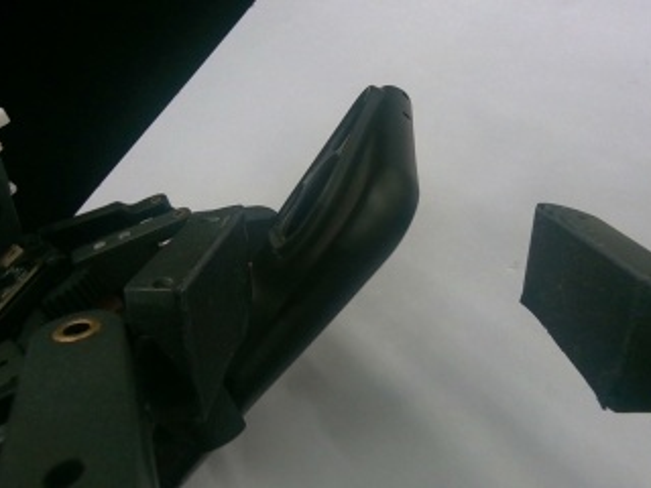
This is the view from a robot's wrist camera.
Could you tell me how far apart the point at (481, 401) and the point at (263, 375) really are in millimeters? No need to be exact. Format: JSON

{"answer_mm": 113}

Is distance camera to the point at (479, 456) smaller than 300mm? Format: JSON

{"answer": true}

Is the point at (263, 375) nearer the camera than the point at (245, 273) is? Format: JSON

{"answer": false}

